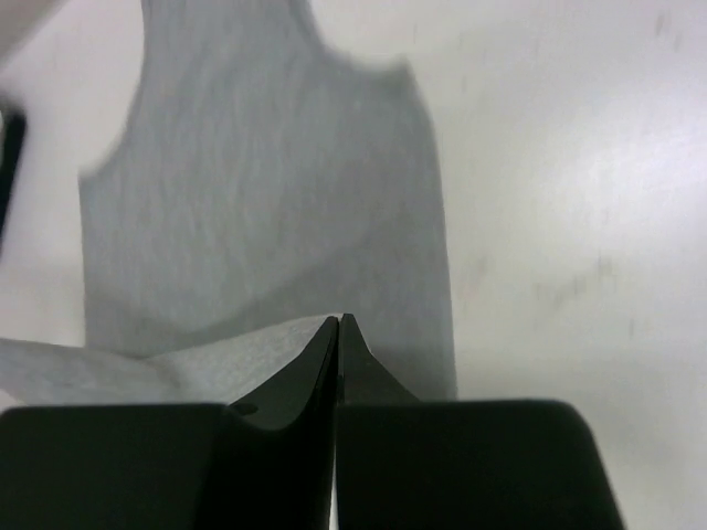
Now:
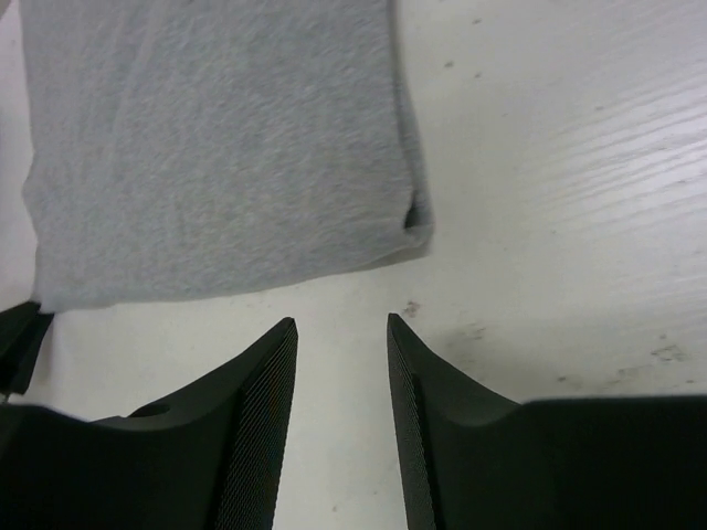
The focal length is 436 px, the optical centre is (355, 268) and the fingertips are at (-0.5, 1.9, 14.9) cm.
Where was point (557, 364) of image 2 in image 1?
[534, 277]
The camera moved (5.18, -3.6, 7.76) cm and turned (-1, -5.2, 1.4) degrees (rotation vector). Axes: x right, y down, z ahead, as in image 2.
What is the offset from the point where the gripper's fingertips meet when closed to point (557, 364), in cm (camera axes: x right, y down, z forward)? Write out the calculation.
Same point in image 1: (534, 277)
Lens distortion: small
Corrected for the turn = (534, 277) rotated by (1, 5.2, -1.4) degrees = (582, 265)
Shift in y = 265 - 364 = -99 px
Pixels from centre = 265 - 268 = -3 px
Depth = (focal length · move down - pixels from centre · move ahead) / shift = (436 · (-3.6) - (-3) · 7.76) / (-99) = (-1569.6 - (-23.28)) / (-99) = -1546.32 / (-99) = 15.6 cm
Right of the camera = (x - centre x) · depth / focal length = (557 - 355) · 15.6 / 436 = 7.2 cm
Down from the camera = (y - centre y) · depth / focal length = (364 - 268) · 15.6 / 436 = 3.4 cm
Offset = (right, down, depth) - fingertips = (7.2, 3.4, 15.6) - (-0.5, 1.9, 14.9) = (7.7, 1.5, 0.7) cm
If I closed now, would that point be between the fingertips? no
